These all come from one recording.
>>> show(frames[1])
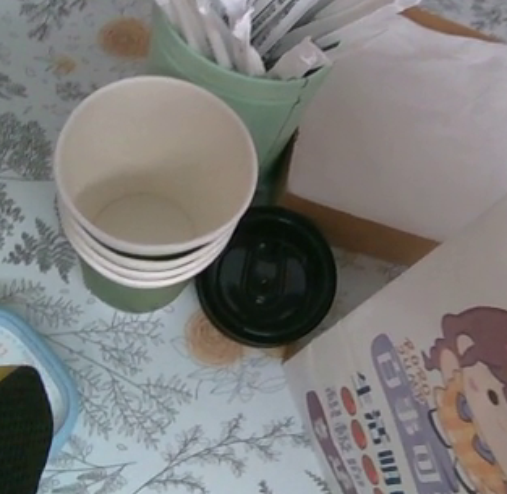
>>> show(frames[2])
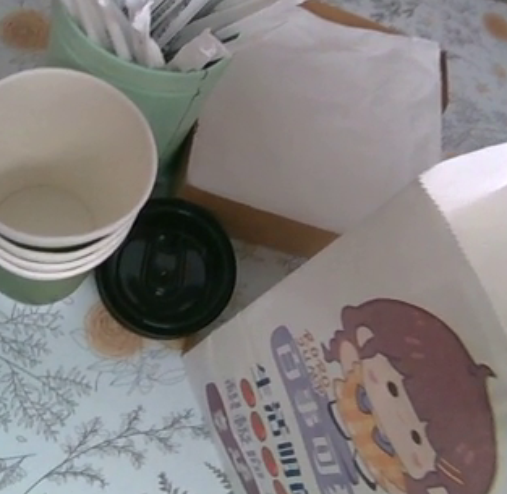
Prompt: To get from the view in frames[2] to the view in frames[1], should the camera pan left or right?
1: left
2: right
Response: 1

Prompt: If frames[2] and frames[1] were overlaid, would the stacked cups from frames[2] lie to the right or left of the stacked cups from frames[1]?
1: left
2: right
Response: 1

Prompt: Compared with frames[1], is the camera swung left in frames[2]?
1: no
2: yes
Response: 1

